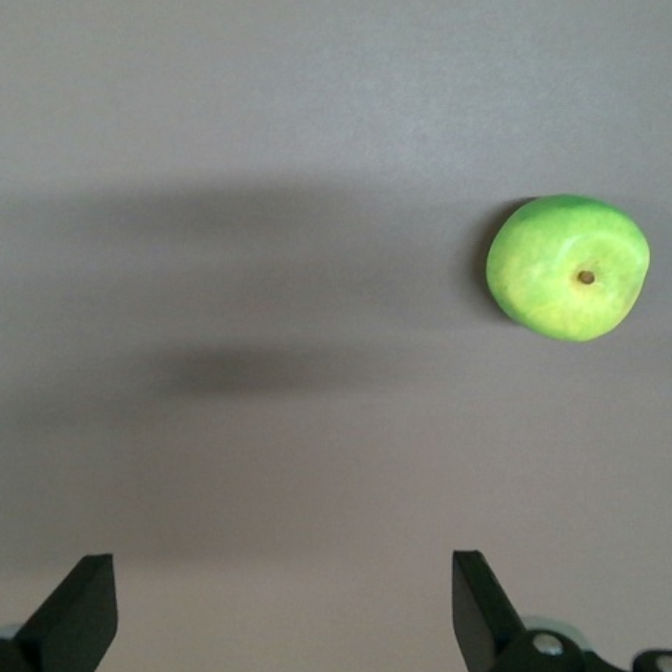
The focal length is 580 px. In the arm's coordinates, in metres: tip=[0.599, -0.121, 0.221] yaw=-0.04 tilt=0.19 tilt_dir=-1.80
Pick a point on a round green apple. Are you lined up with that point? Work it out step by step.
Round green apple: pixel (570, 256)
Going straight down, the gripper lands at: (313, 343)
Offset right in the picture ≈ 0.135 m
Offset up in the picture ≈ 0.065 m
Picture right, in the arm's axes = (cos(yaw), sin(yaw)) = (cos(-0.04), sin(-0.04)) = (0.999, -0.040)
Picture up, in the arm's axes = (-sin(yaw), cos(yaw)) = (0.040, 0.999)
Move = offset right * picture right + offset up * picture up = 0.135 * (0.999, -0.040) + 0.065 * (0.040, 0.999) = (0.137, 0.060) m
Goal = tip + move = (0.599, -0.121) + (0.137, 0.060) = (0.736, -0.061) m
Distance to move = sqrt(0.137^2 + 0.060^2) = 0.150 m
Lined up (within 0.02 m)? 0.150 >= 0.02, so no
